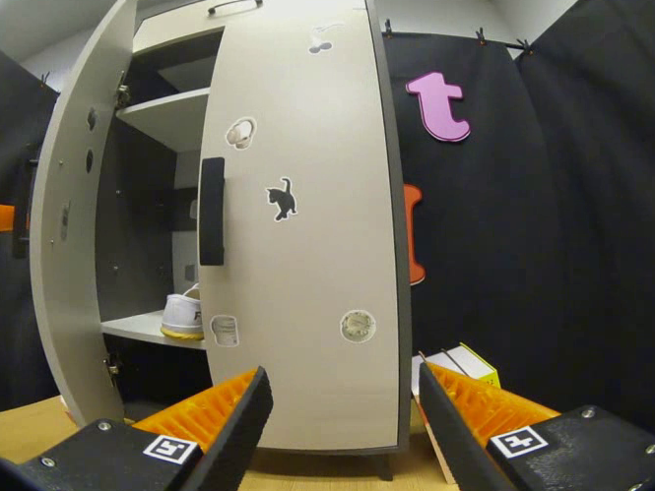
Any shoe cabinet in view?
Yes.
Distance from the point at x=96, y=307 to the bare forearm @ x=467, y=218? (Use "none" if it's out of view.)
none
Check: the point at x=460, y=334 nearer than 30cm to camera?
No.
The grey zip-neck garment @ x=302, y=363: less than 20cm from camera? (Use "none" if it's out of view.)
none
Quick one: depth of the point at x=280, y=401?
37.6cm or so.
